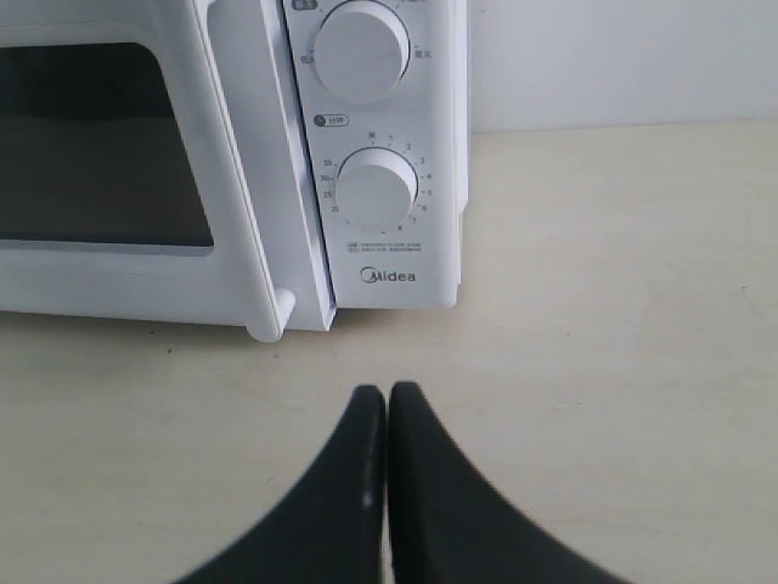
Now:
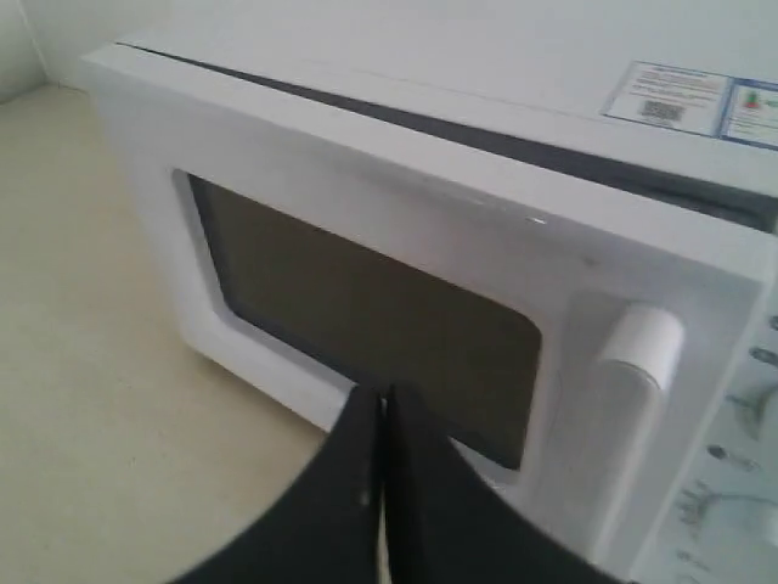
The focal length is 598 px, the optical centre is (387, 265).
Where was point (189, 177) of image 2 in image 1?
out of view
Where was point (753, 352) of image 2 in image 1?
[292, 5]
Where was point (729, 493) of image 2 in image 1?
[346, 158]
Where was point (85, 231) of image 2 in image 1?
out of view
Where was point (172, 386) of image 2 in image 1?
out of view
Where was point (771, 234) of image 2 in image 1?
out of view
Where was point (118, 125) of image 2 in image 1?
out of view
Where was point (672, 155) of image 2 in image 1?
out of view
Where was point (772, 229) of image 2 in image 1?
out of view
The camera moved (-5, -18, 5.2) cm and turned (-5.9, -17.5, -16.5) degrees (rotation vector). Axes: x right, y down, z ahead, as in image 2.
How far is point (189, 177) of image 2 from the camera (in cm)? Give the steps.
Match in image 1: out of view, so can't triangulate
Estimated depth ≈ 35.2 cm
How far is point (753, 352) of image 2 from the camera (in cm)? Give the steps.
Match in image 1: (292, 5)
Lens distortion: small
With the camera's turn undone = (292, 5) rotated by (5.9, 17.5, 16.5) degrees = (567, -68)
Parallax in y = -68 - 352 = -420 px
Pixels from centre = -68 - 265 = -333 px
Depth = (focal length · move down - pixels from centre · move ahead) / parallax = (598 · (-18) - (-333) · 5.2) / (-420) = (-10764 - (-1731.6)) / (-420) = -9032.4 / (-420) = 21.5 cm
